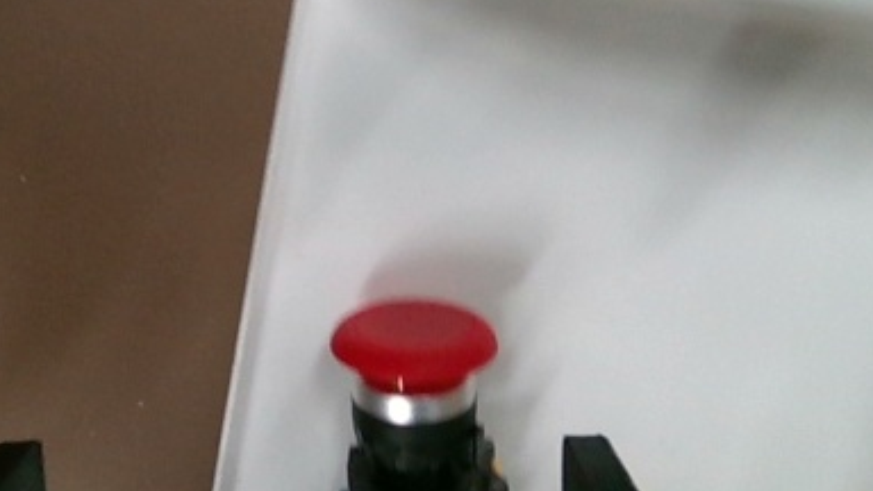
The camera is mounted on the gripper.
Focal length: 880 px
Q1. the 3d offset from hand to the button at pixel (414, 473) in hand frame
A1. Right: 2.4cm, down: 3.1cm and forward: 5.0cm.

